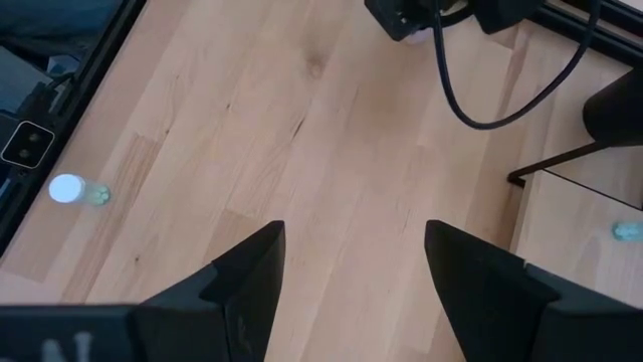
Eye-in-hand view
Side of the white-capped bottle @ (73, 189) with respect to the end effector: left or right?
Left

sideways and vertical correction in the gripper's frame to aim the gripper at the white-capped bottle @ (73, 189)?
Left 241 mm, down 59 mm

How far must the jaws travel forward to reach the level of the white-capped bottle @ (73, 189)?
181 mm

